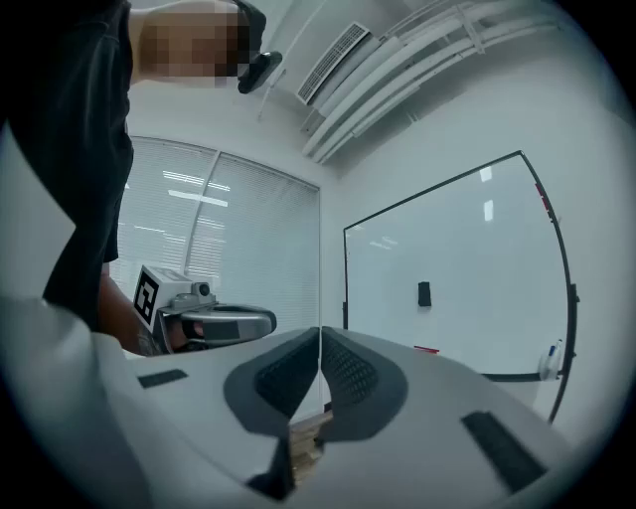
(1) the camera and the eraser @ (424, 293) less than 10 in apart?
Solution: No
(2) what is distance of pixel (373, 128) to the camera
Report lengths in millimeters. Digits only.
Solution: 1464
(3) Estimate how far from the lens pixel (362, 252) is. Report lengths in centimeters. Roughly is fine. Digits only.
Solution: 104
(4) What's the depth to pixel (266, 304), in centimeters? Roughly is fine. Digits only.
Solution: 113
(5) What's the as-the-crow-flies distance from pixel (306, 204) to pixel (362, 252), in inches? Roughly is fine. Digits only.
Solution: 33
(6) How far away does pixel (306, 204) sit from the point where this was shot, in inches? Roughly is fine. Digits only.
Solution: 60
